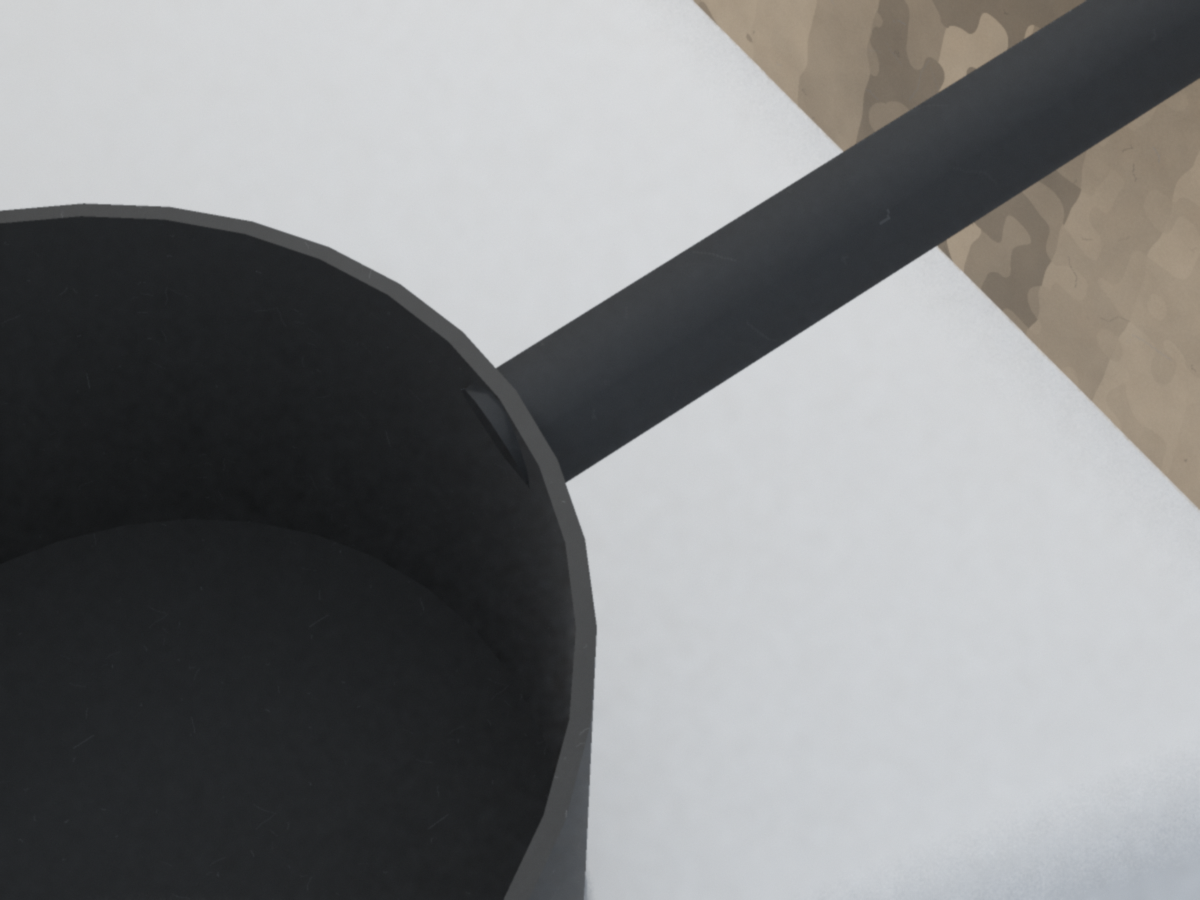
| nearer of the point at (x=450, y=118) and the point at (x=612, y=389) | The point at (x=612, y=389). |
| est. distance the point at (x=844, y=218) to the point at (x=450, y=118) | 18.7 centimeters. |
| depth at the point at (x=460, y=595) | 33.4 centimeters. |
